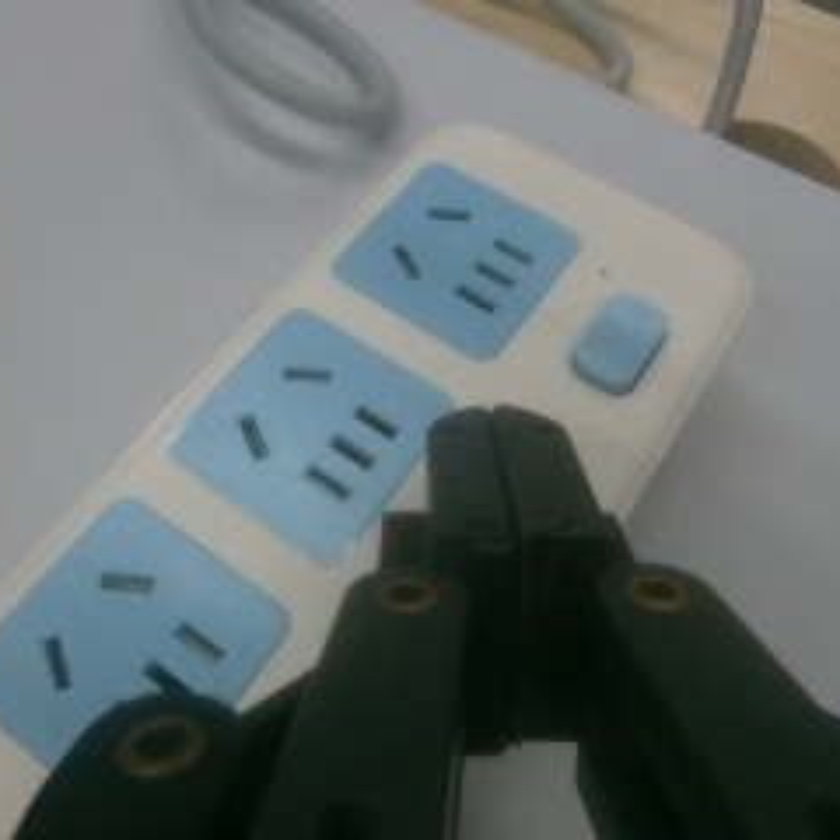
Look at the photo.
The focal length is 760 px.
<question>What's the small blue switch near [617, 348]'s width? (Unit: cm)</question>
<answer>Something like 1.1cm.</answer>
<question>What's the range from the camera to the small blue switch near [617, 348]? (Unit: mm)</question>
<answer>128mm.</answer>
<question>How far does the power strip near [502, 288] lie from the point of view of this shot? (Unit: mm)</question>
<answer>134mm.</answer>
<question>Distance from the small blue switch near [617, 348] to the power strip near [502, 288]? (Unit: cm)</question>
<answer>They're about 2.3cm apart.</answer>
